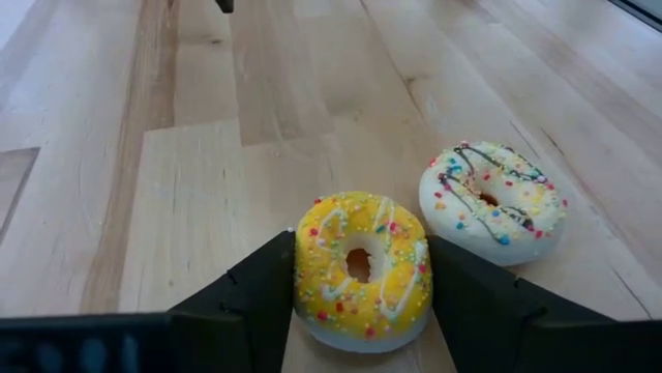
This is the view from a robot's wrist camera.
[request] 30 cm — is the table @ 208,208 closer than that to the camera? Write 1 for yes and 0 for no.
[reply] 1
[request] please estimate depth for the small yellow sprinkled donut @ 362,271
(Unit: cm) Reply in plain English.
[reply] In camera coordinates, the small yellow sprinkled donut @ 362,271 has a depth of 10 cm.
[request] What depth does the camera see the spot at pixel 92,302 at in cm? Reply in plain English.
[reply] The distance between the lens and the spot at pixel 92,302 is 11 cm.
[request] closer one? the spot at pixel 0,166 / the spot at pixel 72,304
Reply in plain English.
[reply] Measured from the camera, the closer of the spot at pixel 0,166 and the spot at pixel 72,304 is the spot at pixel 72,304.
[request] So is the spot at pixel 63,85 further from the camera than 10 cm, would you say? Write 1 for yes and 0 for no.
[reply] 1
[request] Distance of the spot at pixel 217,91 from the lens in cm? Reply in plain English.
[reply] The estimated depth of the spot at pixel 217,91 from the camera is 17 cm.
[request] I'm checking: the spot at pixel 251,50 further than 30 cm from the camera? Write 1 for yes and 0 for no.
[reply] 0
